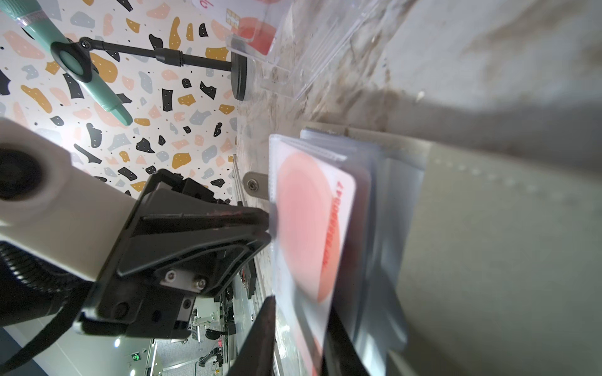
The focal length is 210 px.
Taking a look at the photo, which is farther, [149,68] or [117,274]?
[149,68]

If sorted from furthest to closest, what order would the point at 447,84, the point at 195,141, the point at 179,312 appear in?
the point at 195,141, the point at 179,312, the point at 447,84

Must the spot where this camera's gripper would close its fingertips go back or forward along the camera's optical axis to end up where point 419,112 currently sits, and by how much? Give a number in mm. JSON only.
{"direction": "back", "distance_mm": 26}

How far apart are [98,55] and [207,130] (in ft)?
0.860

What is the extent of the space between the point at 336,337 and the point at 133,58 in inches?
25.81

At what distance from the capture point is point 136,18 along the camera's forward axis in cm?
45.4

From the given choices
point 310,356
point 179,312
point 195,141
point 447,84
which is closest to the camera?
point 447,84

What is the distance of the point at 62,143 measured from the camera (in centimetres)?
52.6

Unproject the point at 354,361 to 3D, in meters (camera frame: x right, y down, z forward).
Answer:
(0.017, 0.047, 0.061)

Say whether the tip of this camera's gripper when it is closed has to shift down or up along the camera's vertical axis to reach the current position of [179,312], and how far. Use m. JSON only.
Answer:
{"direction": "down", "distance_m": 0.029}

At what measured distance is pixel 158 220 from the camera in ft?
0.421

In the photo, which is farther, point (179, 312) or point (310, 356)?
point (179, 312)

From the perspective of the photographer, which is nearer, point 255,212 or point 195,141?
point 255,212

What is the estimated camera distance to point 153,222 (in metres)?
0.129

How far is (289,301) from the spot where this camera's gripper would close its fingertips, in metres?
0.007

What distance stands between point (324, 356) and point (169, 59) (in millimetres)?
473

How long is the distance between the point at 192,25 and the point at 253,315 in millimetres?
588

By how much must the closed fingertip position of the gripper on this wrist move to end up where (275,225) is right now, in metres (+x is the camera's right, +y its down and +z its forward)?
(-0.012, -0.032, 0.015)

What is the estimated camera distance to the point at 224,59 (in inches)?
21.06

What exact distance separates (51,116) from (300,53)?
0.671 metres

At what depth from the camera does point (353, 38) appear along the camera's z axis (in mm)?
100

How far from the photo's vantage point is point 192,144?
24.29 inches

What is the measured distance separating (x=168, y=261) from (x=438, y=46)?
0.146 meters

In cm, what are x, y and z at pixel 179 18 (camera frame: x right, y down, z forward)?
(-26.3, -35.4, 47.4)

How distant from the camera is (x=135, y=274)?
117 mm

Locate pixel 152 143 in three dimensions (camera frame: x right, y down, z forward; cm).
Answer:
(-40.0, -11.3, 58.5)

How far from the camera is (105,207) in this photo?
5.12 inches
